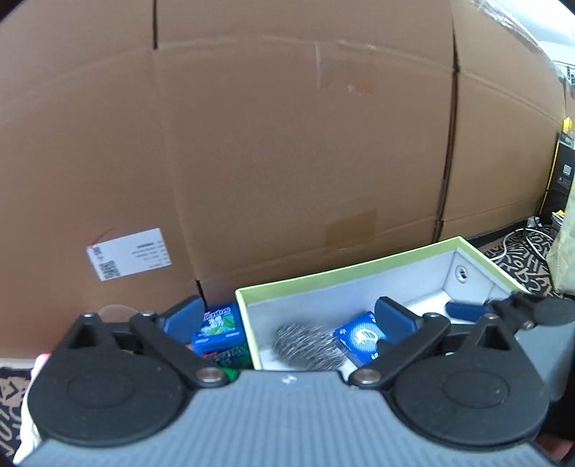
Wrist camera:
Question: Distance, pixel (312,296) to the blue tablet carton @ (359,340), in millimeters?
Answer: Approximately 72 millimeters.

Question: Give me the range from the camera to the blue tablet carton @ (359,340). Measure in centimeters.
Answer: Approximately 26.1 centimeters.

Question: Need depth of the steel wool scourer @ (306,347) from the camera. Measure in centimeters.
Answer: Approximately 25.7 centimeters.

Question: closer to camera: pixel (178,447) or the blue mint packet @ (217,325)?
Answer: Pixel (178,447).

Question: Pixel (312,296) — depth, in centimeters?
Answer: Approximately 26.1 centimeters.

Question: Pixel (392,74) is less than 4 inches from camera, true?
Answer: No.

